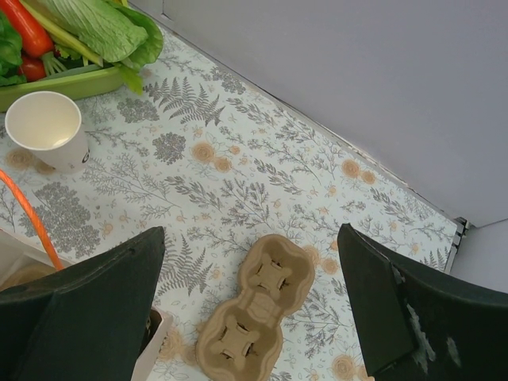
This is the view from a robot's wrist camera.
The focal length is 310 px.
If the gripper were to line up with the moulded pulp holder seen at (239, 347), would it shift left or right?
left
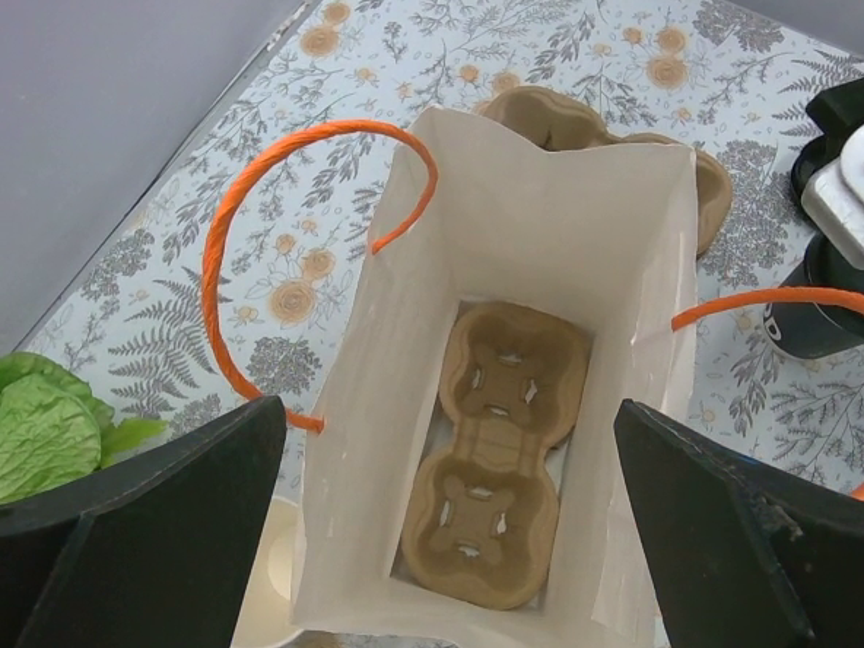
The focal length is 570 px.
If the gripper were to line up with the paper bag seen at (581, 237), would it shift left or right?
right
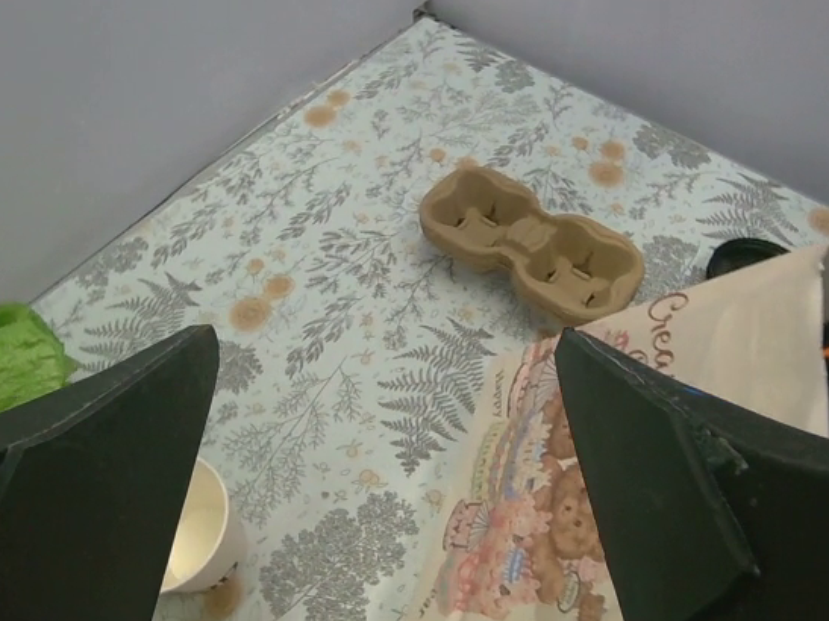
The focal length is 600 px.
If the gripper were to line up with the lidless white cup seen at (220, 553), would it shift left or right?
left
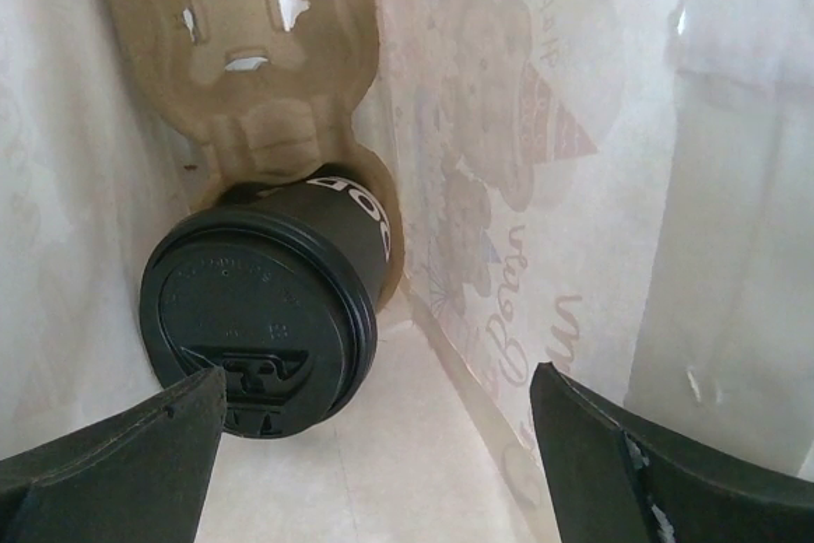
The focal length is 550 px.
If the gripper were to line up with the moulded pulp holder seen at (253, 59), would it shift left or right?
left
